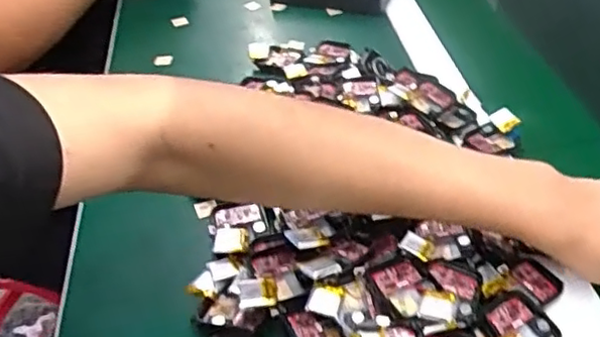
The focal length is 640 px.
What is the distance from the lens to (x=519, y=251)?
0.41 metres

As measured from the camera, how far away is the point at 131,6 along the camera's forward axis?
2.476ft

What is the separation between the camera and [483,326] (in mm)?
372

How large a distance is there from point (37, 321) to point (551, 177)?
1.12 m

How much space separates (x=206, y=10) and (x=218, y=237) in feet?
1.27

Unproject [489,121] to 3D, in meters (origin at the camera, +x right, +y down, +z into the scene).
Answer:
(0.162, -0.040, 0.525)

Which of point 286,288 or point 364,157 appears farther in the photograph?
point 286,288

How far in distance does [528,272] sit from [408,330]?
101 millimetres

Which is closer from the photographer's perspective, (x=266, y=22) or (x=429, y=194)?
(x=429, y=194)

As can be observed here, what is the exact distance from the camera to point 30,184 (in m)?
0.28

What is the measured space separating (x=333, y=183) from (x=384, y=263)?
0.232 ft

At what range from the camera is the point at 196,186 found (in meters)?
0.35

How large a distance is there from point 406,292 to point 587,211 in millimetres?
119

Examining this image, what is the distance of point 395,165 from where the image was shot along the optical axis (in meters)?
0.34

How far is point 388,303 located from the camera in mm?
368

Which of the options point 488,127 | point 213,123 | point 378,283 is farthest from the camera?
point 488,127

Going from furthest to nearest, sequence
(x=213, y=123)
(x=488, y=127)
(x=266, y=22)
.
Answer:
(x=266, y=22) → (x=488, y=127) → (x=213, y=123)

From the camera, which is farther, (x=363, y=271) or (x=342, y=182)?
(x=363, y=271)

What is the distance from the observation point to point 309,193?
35.8cm

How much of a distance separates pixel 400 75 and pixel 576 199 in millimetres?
232

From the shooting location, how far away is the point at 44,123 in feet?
0.95

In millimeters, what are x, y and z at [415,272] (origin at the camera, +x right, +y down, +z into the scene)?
(71, 64, 385)

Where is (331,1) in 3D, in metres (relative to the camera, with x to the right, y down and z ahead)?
(0.037, -0.189, 0.715)
